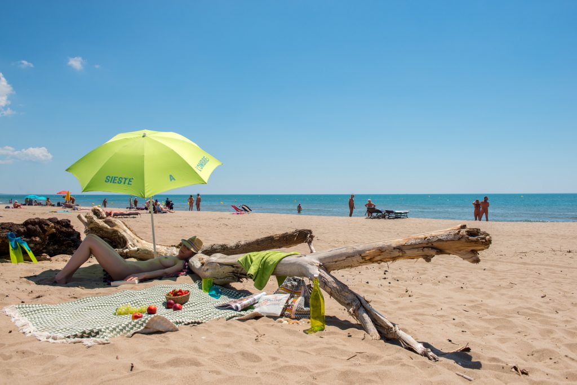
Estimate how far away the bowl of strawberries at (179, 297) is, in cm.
425.8
